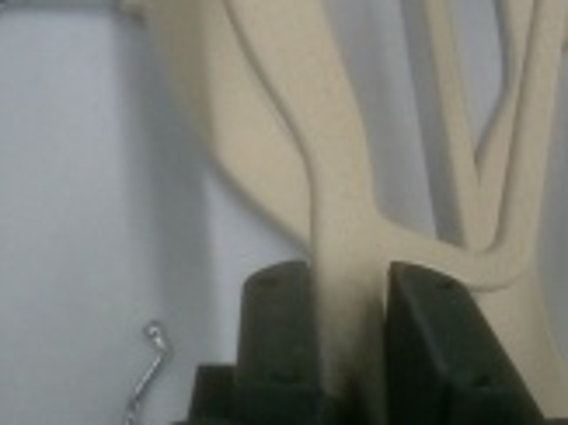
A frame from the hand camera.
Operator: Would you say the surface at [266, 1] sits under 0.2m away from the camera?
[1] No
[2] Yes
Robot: 2
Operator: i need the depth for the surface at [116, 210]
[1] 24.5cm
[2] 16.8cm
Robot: 2
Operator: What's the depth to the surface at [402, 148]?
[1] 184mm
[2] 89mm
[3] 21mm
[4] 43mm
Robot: 1
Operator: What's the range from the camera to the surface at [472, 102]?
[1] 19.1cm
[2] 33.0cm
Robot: 1
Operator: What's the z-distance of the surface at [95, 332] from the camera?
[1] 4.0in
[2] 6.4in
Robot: 2
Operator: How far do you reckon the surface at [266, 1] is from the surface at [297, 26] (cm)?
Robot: 0.5cm
